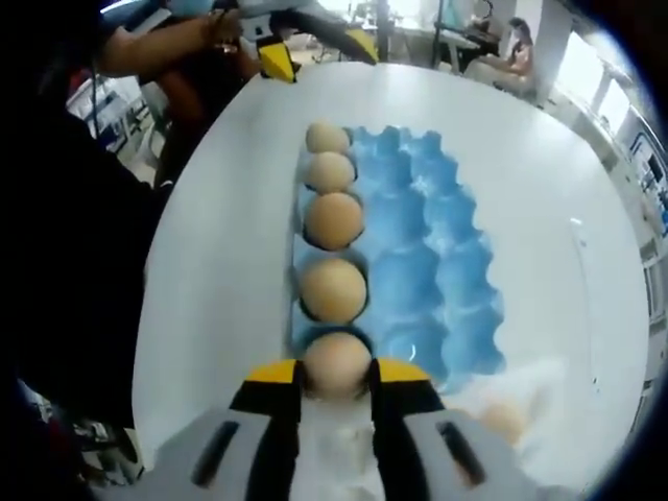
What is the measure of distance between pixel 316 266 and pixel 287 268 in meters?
0.055

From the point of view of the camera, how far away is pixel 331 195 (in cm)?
13.8

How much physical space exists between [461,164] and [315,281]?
0.221 m

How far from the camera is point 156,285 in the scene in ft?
0.580

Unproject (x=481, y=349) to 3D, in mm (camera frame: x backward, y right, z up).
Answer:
(-118, 100, -63)

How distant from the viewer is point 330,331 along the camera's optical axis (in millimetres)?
122

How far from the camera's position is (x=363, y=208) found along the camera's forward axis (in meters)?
0.149

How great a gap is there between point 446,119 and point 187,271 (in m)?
0.389

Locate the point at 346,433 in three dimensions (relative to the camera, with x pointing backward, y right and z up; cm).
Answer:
(-9.9, 0.6, -10.5)

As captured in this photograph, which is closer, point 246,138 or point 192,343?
point 192,343

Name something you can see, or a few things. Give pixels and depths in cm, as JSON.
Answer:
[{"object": "blue egg tray", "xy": [428, 251], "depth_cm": 13.5}, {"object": "wide white bench", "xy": [220, 282], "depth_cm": 17.3}]

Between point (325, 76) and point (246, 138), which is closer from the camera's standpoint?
point (246, 138)

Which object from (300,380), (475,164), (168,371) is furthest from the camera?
(475,164)

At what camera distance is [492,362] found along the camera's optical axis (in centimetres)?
11.0

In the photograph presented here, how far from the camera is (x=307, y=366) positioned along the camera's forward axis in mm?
100

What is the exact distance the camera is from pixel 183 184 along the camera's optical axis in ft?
0.765

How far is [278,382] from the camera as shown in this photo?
82 mm

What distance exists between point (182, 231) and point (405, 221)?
22.8 centimetres
